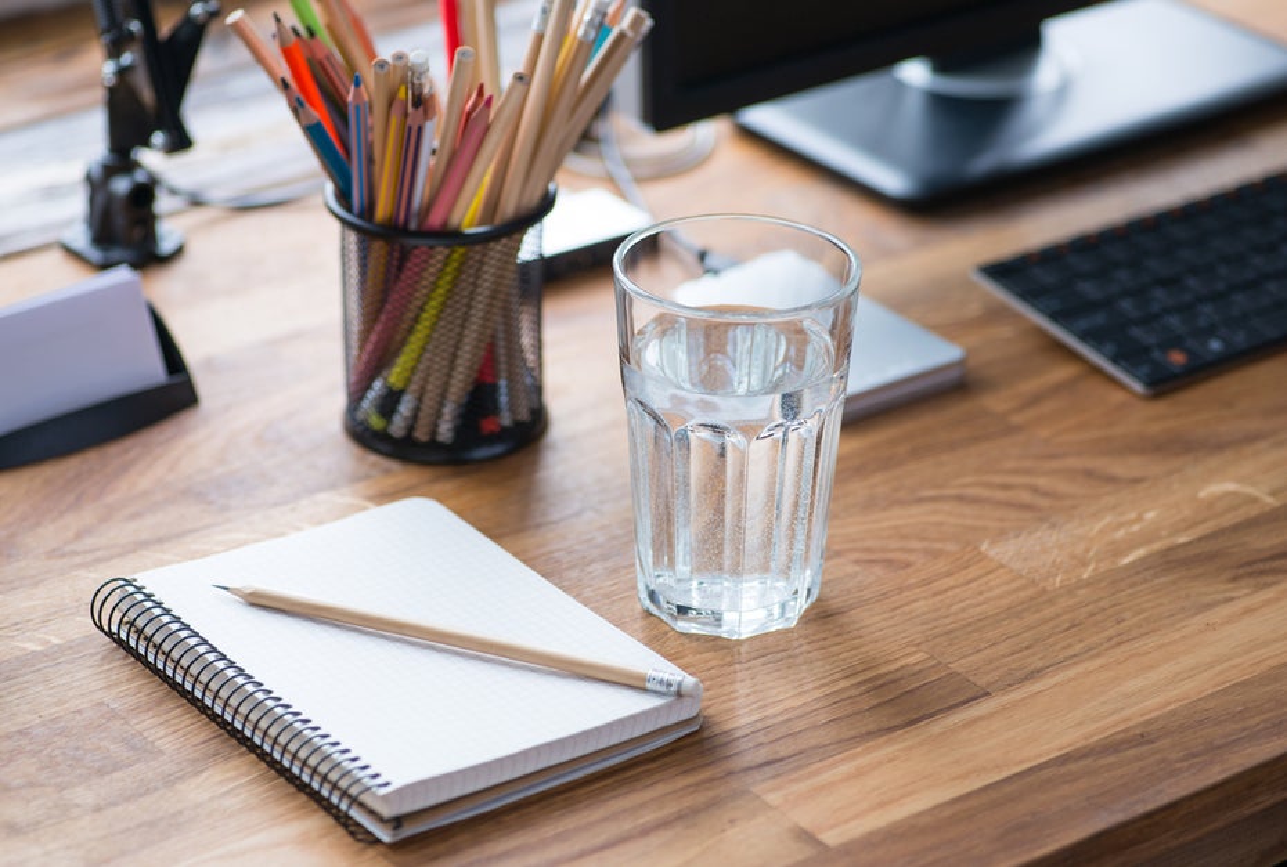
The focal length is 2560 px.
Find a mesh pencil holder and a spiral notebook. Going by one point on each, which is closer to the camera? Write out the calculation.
Mesh pencil holder: pixel (442, 336), depth ≈ 100.7 cm
Spiral notebook: pixel (386, 685), depth ≈ 88.0 cm
Compare the depths: 88.0 < 100.7
Closer: spiral notebook
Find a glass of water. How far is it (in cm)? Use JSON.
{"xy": [734, 414], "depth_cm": 90.2}
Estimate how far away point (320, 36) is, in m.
0.99
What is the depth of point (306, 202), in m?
1.26
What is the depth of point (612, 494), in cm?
102.1
